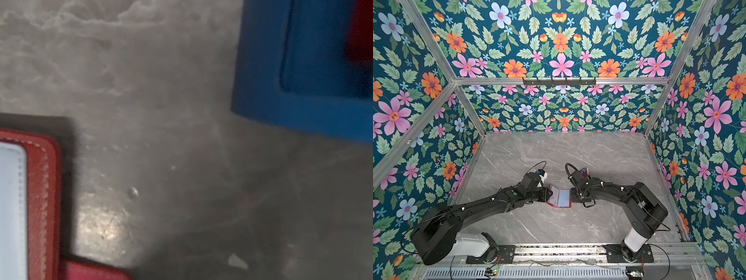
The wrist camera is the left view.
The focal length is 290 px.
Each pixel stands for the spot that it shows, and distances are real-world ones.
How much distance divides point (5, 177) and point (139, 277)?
5.4 cm

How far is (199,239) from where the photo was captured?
9.2 centimetres

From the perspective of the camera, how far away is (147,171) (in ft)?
0.293

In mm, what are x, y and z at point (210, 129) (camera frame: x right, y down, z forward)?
(6, -3, 87)

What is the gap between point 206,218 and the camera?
0.299ft

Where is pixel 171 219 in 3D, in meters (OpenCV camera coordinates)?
(-0.005, 0.023, 0.092)

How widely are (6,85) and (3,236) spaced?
0.047 m

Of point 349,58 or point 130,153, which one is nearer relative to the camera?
point 349,58

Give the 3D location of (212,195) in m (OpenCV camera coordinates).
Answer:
(0.007, 0.016, 0.090)

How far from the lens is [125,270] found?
9.5 cm

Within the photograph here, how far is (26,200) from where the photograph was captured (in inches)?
3.32

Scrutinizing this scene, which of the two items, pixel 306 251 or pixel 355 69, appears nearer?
pixel 355 69

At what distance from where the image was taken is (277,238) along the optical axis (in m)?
0.091

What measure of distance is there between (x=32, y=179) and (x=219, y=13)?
0.070 m

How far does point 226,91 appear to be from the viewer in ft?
0.278

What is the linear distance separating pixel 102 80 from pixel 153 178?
0.032m

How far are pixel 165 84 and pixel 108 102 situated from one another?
0.018 metres

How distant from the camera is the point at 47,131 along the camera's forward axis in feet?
0.289

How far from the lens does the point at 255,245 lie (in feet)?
0.302

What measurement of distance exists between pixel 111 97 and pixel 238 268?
0.062 metres
